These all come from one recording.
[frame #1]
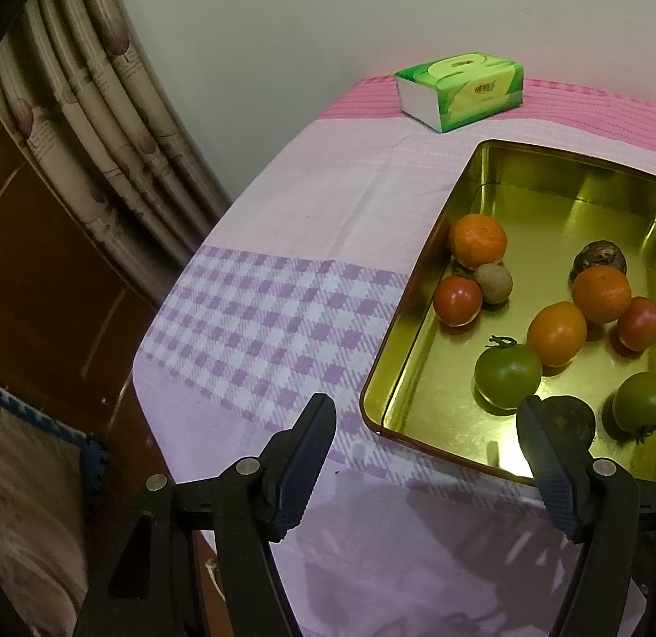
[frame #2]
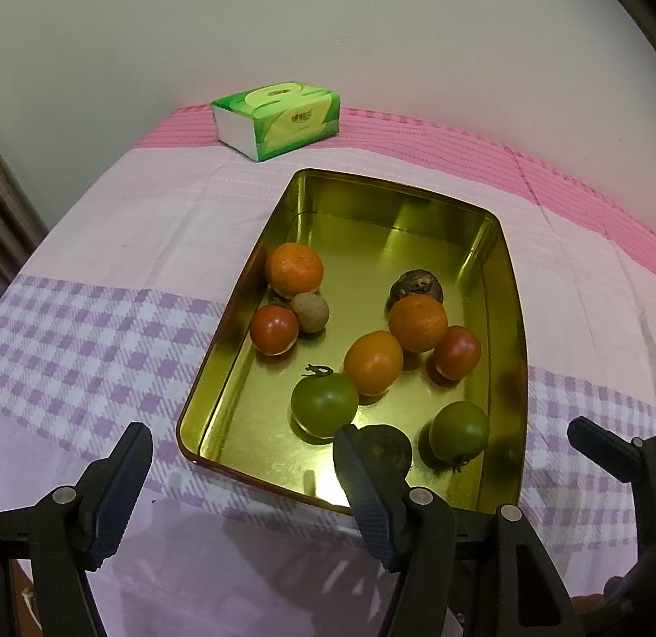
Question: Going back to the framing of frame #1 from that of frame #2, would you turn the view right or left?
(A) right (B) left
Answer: B

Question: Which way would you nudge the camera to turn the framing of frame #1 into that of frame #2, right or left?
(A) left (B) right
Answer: B

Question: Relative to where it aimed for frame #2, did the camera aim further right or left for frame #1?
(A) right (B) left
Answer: B

